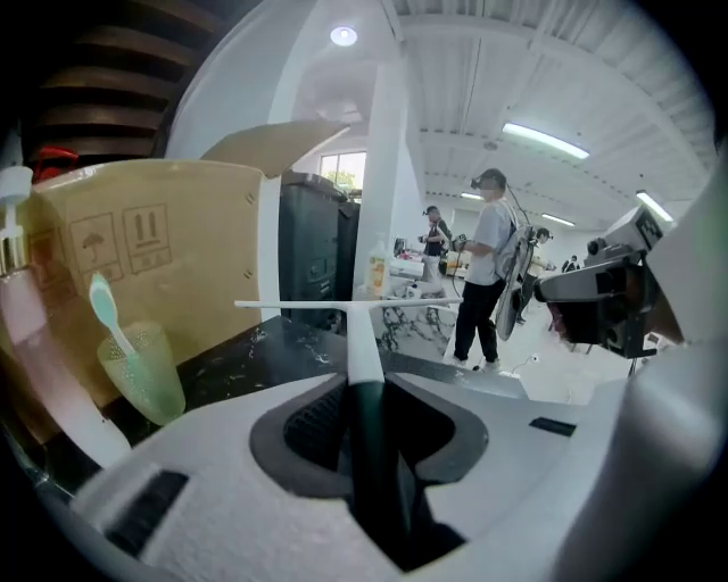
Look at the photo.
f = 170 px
Prompt: What's the 3D distance the surface at (287, 149) to the surface at (355, 319)? Use cm. Leave out the unit.
Response: 35.2

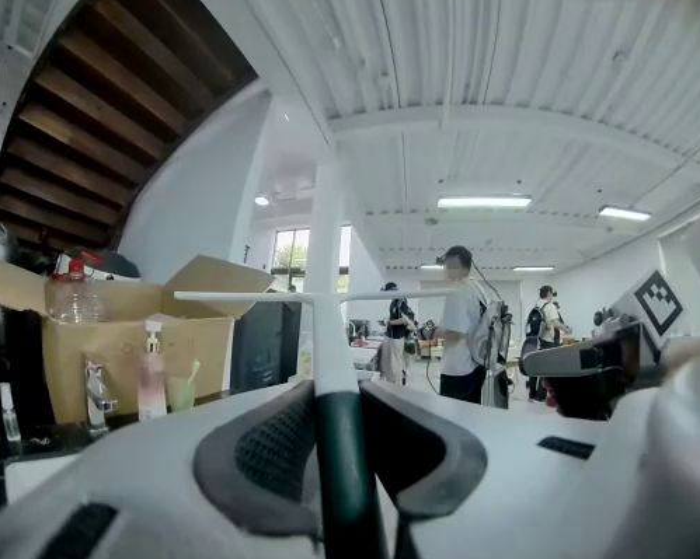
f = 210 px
Prompt: What's the 3D distance the white T-shaped plastic squeegee seen at (333, 355) to the surface at (481, 378)? Use cm. Leave out the unit.
Response: 180.1

